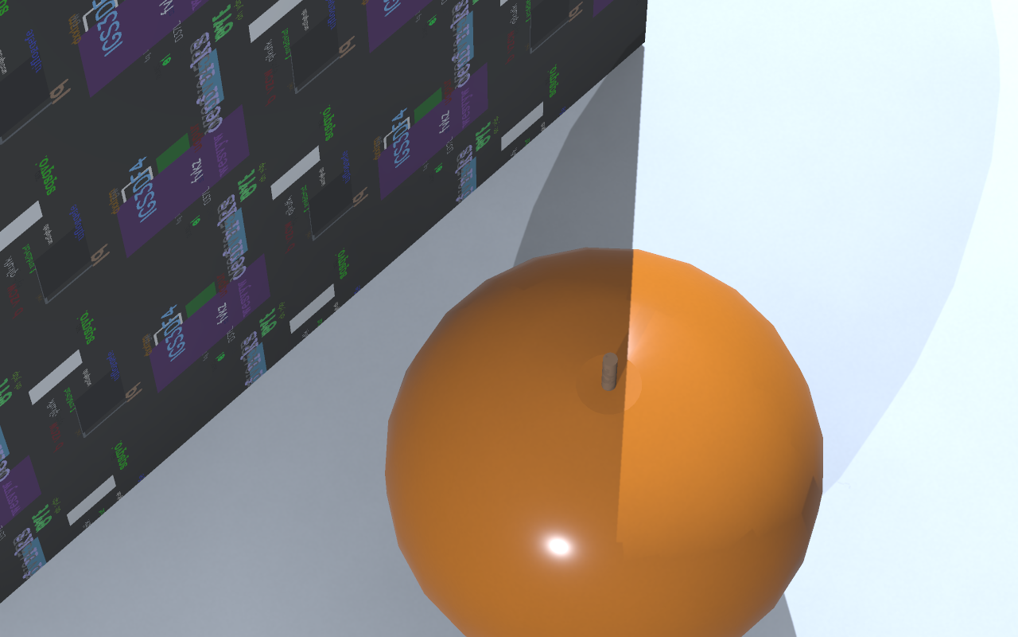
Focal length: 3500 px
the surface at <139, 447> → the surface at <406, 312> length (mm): 61
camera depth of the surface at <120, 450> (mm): 642
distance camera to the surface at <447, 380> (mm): 601
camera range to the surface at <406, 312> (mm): 675
